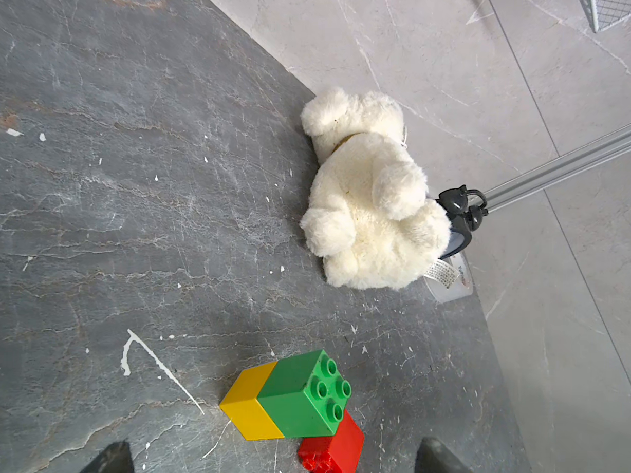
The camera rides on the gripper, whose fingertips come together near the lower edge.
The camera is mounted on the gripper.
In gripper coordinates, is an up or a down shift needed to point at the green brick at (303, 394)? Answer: Down
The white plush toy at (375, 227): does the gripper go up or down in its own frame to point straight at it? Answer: Down
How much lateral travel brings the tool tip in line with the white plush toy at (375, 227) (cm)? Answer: 10.3 cm right
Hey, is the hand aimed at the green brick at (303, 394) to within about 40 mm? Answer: No
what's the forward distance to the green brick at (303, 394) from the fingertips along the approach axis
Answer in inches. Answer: Approx. 3.0 in
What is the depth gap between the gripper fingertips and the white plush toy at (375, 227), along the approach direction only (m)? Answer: Approx. 0.268 m
